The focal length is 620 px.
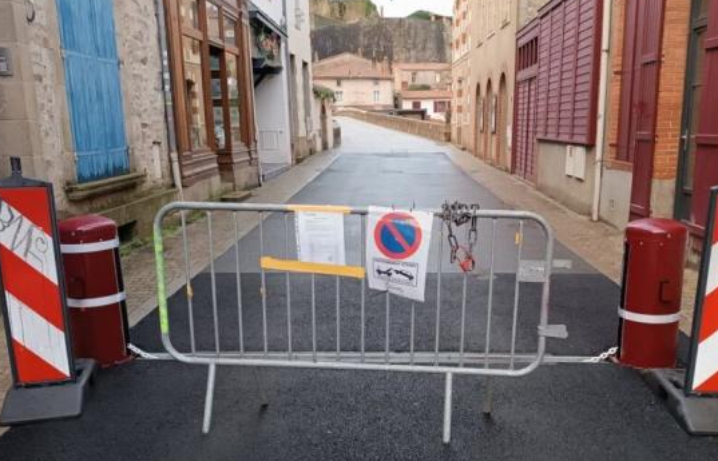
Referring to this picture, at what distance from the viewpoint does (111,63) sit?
26.6 ft

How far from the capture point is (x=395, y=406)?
12.4 ft

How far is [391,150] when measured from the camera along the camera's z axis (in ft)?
100

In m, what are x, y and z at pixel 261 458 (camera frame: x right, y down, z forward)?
(-0.51, 1.20, 3.23)

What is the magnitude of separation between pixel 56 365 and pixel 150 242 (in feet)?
16.5

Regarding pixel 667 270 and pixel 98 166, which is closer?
pixel 667 270

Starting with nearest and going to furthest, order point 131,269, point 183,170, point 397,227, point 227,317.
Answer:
point 397,227
point 227,317
point 131,269
point 183,170

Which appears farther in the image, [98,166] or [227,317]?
[98,166]

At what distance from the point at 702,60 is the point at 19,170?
720 centimetres

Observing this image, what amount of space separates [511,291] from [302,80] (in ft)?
67.1

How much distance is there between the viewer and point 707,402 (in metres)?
3.41

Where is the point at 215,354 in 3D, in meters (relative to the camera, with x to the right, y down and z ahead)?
(-0.88, 0.77, 3.84)

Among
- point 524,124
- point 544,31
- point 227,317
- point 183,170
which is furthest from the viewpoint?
point 524,124

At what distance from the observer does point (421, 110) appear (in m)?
74.7

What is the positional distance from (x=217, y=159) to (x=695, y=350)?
1095 cm

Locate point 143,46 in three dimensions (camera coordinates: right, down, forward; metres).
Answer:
(-3.17, -2.72, 9.28)

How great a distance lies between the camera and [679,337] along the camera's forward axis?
4810 millimetres

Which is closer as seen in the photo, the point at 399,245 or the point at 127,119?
the point at 399,245

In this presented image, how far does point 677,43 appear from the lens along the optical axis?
7573mm

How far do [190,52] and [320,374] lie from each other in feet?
29.2

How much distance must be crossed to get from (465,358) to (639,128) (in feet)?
18.3

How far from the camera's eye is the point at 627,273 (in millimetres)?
3989

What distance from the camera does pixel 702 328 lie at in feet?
10.9
